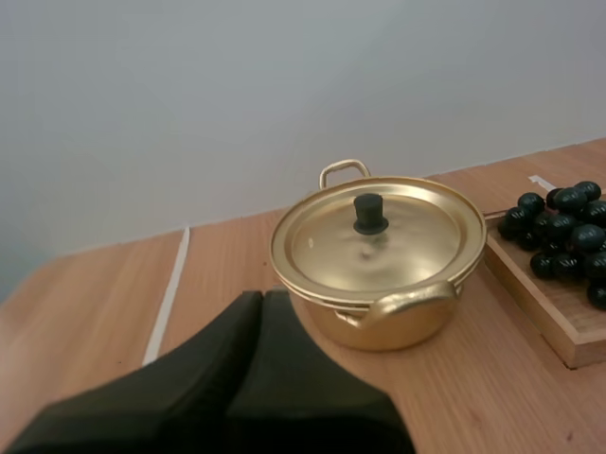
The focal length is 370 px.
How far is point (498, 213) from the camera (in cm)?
36.8
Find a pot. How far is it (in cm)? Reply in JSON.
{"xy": [379, 255], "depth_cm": 27.0}
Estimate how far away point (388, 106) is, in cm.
45.5
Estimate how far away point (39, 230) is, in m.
0.50
